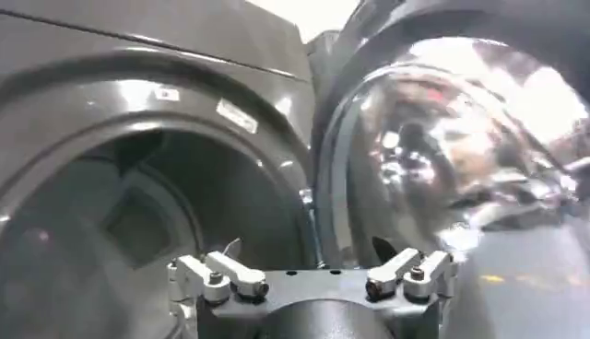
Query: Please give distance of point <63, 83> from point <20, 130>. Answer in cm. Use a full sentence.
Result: Going straight from point <63, 83> to point <20, 130> covers 7cm.
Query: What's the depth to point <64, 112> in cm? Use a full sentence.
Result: Measured from the camera, point <64, 112> is 33cm away.
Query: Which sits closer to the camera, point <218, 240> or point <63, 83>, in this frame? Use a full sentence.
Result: From the camera's viewpoint, the closer of point <218, 240> and point <63, 83> is point <63, 83>.
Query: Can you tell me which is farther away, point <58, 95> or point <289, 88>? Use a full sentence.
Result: Ranking point <58, 95> and point <289, 88> by depth, the farther comes out as point <289, 88>.
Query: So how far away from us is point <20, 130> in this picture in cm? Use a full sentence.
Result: The estimated depth of point <20, 130> from the camera is 30cm.
